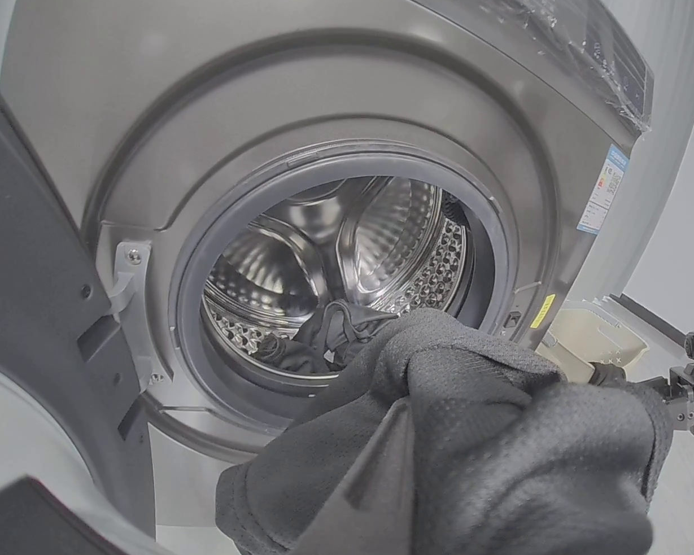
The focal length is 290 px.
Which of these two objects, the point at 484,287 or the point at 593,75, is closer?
the point at 593,75

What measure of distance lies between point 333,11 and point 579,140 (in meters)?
0.247

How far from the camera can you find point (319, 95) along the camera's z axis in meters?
0.160

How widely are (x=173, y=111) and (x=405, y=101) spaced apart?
143mm

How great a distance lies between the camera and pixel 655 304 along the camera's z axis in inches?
55.72

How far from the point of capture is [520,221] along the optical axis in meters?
0.250

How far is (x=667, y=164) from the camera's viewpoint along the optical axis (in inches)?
41.90

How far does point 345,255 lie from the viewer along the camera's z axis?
21.71 inches

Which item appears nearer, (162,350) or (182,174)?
(182,174)

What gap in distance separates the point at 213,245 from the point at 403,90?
0.522 feet

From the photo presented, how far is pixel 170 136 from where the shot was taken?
0.153 meters

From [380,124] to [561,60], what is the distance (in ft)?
0.542

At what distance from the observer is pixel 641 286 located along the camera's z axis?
1525mm

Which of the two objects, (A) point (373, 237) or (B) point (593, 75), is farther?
(A) point (373, 237)

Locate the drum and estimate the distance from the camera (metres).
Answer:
(334, 265), 0.559 metres

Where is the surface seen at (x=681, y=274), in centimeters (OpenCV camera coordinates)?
(234.1, 6.1, 122.1)

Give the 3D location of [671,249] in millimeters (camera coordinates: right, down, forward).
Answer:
(2319, -134, 1280)

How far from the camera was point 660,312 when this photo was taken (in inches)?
54.37
